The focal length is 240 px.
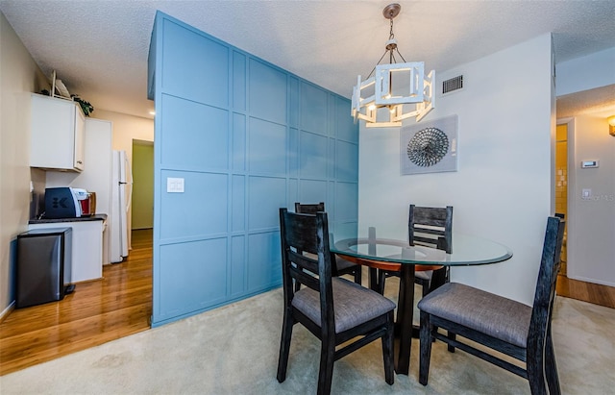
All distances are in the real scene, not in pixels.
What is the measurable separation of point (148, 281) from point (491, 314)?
3.38 m

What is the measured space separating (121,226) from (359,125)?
402 cm

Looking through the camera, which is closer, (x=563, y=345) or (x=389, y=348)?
(x=389, y=348)

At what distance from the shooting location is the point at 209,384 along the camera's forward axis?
1.38 meters

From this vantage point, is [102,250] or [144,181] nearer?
[102,250]

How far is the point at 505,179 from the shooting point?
2.47 m

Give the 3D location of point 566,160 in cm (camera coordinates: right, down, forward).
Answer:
(377, -53, 356)

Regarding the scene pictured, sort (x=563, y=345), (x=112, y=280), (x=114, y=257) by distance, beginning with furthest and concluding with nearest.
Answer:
(x=114, y=257)
(x=112, y=280)
(x=563, y=345)

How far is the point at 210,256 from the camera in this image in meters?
2.27

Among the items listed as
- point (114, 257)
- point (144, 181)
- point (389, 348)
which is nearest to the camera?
point (389, 348)

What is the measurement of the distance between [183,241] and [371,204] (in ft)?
8.47

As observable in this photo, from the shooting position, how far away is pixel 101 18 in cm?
209

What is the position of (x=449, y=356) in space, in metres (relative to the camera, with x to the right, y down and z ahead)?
(0.95, 1.06, 1.63)

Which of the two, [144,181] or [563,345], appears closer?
[563,345]

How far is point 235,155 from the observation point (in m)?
2.44

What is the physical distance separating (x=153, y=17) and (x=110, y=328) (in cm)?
258

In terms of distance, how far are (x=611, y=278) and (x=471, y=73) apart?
10.00 feet

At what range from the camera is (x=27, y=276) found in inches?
89.8

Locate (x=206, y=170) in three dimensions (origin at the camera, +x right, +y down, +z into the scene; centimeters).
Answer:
(-93, -25, 224)

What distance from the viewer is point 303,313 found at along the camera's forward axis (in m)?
1.35

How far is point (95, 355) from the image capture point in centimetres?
161

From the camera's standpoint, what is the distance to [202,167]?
2.21m

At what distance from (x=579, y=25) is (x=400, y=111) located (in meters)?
1.72
